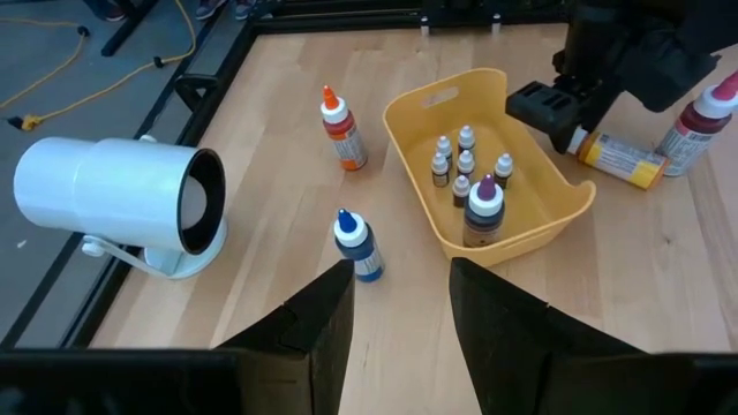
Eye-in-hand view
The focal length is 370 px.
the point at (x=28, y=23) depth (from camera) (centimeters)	292
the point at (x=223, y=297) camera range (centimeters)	41
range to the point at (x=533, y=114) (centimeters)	32
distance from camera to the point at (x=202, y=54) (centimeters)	227
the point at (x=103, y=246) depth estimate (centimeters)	34
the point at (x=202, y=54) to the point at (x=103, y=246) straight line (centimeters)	231
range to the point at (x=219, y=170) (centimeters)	41
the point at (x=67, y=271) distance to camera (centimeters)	160
